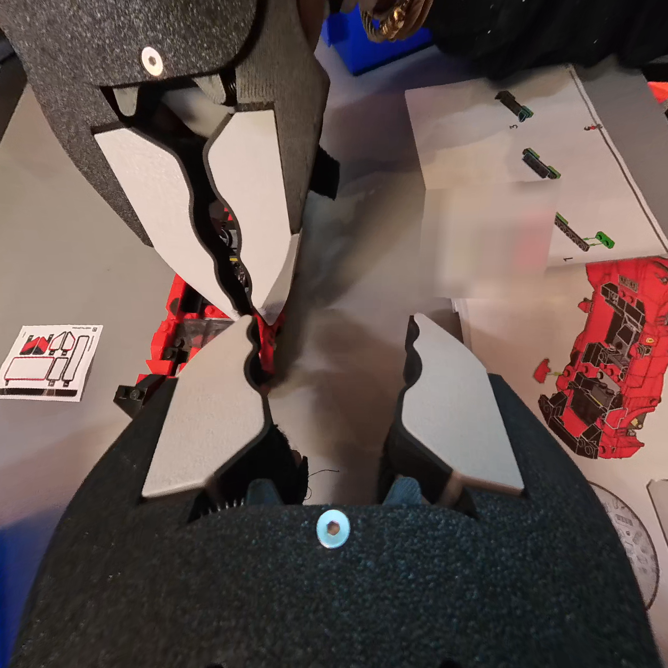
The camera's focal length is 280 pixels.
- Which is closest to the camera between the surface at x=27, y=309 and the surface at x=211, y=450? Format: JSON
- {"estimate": "surface at x=211, y=450"}
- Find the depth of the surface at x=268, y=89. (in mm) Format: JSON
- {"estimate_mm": 88}
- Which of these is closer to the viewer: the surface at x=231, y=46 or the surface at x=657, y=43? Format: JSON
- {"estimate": "surface at x=231, y=46"}
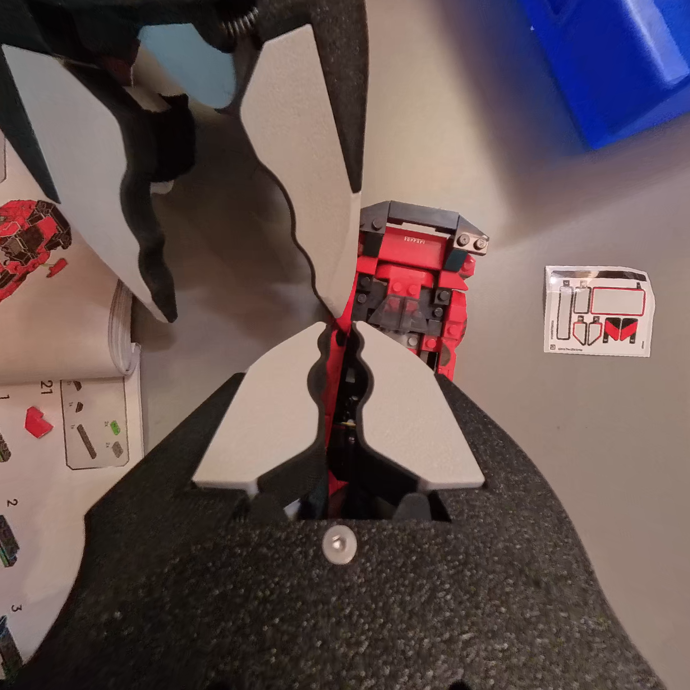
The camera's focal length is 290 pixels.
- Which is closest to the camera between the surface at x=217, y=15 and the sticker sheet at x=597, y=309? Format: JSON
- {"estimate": "surface at x=217, y=15"}
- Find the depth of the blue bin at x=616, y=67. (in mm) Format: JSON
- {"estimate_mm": 131}
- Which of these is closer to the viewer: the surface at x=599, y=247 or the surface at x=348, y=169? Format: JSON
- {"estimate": "surface at x=348, y=169"}
